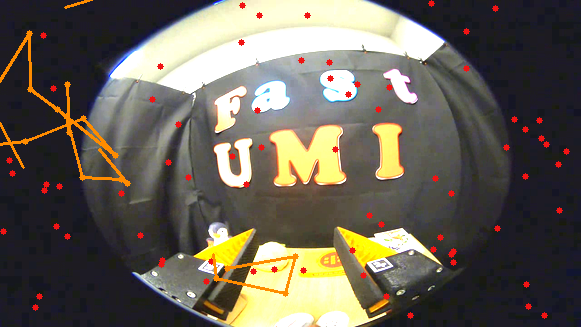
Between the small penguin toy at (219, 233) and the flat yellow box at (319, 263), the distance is 46.7 centimetres.
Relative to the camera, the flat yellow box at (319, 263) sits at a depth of 45.8 centimetres.
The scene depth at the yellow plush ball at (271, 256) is 47.9 centimetres.
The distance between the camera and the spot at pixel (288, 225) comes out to 75.6 centimetres.
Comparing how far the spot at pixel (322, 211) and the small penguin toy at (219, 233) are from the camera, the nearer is the small penguin toy at (219, 233).
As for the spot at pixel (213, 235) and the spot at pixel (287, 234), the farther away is the spot at pixel (287, 234).
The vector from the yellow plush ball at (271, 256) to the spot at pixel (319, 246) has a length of 34.5 centimetres.
